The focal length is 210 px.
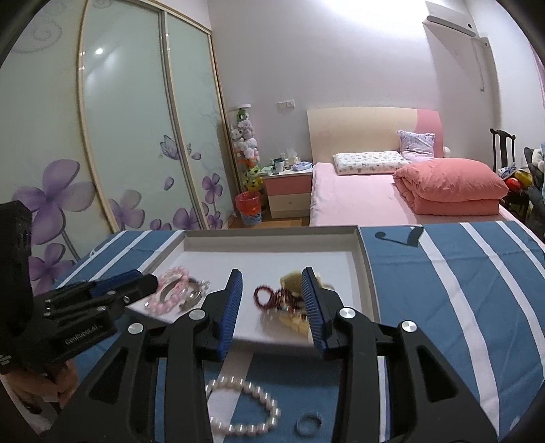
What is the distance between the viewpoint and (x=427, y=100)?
1492mm

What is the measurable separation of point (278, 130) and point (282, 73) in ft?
2.086

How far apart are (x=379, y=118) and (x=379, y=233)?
1.916 metres

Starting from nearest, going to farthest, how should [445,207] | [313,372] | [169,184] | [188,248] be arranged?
[313,372], [188,248], [445,207], [169,184]

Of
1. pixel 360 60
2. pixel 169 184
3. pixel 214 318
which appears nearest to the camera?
pixel 214 318

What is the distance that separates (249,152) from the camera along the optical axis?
201.4 cm

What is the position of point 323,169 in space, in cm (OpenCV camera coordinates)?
(46.2, -46.6, 182.7)

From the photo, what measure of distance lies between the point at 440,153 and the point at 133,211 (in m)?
2.732

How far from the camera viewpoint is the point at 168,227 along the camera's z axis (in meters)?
1.326

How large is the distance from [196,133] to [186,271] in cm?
163.9

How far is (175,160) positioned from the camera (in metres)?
1.407

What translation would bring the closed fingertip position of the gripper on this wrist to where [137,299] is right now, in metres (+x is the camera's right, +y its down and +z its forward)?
(-0.108, 0.025, 0.004)

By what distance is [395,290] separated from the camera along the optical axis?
224mm

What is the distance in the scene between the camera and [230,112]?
2.003m

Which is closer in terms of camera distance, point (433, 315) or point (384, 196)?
point (433, 315)

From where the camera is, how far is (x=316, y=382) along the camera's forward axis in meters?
0.147

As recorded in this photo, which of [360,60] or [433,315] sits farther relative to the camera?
[360,60]

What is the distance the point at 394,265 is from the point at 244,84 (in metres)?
2.286

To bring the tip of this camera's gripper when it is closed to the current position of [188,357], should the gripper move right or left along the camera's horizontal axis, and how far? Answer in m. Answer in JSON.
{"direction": "left", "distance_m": 0.029}

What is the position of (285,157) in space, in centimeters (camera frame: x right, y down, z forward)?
(13.8, -67.4, 216.4)

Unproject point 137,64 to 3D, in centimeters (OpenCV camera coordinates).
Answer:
(-89.7, -103.9, 87.7)

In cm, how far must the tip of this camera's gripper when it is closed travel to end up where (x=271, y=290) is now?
14.5

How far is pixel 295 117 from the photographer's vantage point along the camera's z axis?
196.3 centimetres

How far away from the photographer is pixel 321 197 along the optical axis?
4.314 ft

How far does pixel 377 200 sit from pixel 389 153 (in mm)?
904

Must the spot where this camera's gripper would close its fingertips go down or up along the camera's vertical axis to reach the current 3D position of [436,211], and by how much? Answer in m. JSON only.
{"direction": "up", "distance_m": 0.088}

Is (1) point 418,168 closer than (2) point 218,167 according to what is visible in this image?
Yes
